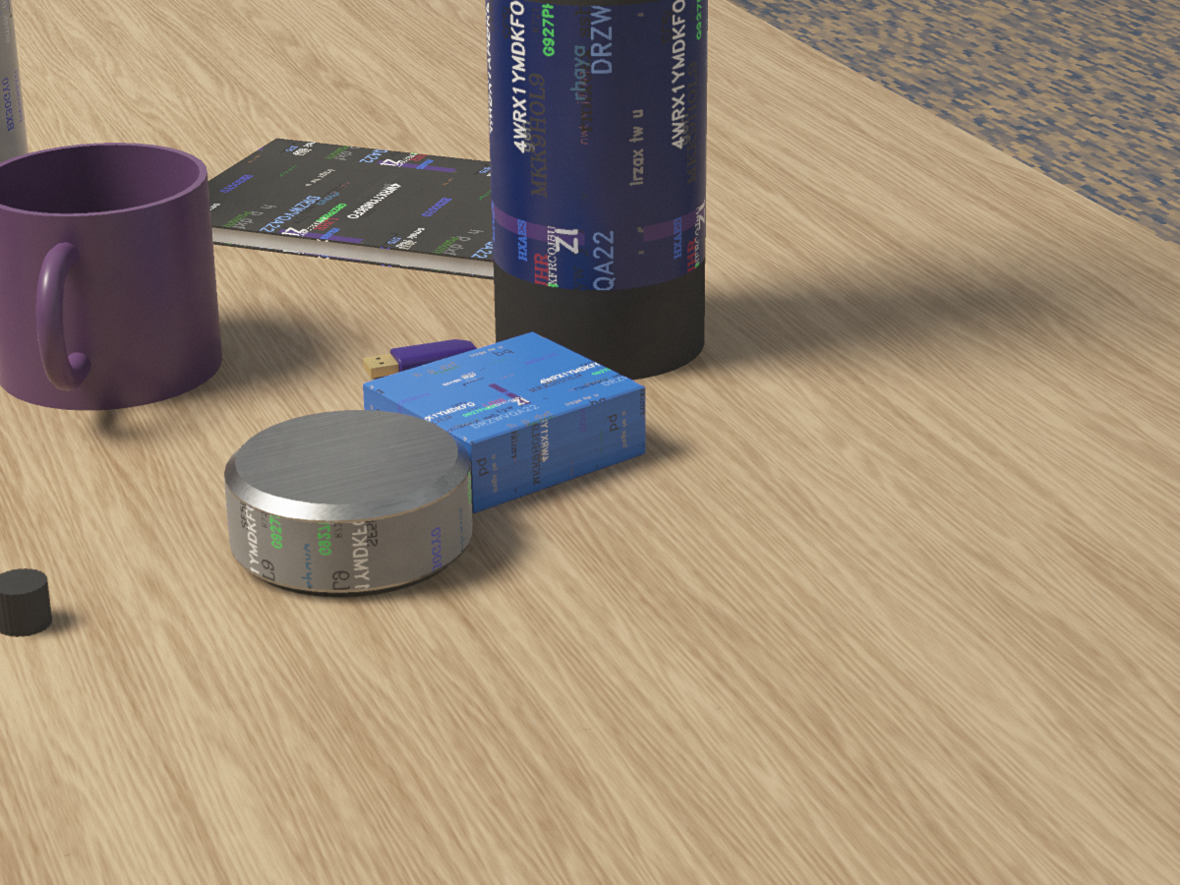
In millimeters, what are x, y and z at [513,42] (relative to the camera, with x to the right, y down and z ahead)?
(-29, -154, 942)

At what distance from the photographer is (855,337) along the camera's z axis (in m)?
1.027

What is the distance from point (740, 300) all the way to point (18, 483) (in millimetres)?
331

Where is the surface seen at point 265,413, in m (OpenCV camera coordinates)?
(-0.128, -0.011, 0.962)

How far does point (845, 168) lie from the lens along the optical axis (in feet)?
4.034

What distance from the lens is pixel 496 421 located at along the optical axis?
883 mm

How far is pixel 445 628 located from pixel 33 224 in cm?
25.8

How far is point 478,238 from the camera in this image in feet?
3.657

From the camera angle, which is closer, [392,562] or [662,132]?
[392,562]

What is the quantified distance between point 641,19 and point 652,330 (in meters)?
0.129

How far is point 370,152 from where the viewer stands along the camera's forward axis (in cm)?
123.0

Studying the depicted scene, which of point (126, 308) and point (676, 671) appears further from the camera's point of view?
point (126, 308)

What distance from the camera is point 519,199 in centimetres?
96.7

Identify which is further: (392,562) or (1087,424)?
(1087,424)

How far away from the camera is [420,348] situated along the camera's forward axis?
997 mm

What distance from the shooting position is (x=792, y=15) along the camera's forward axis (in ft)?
13.872

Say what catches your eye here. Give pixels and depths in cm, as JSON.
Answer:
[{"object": "book", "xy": [358, 206], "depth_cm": 115.6}, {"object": "can", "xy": [348, 502], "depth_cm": 81.0}]

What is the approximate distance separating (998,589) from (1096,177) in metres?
2.693
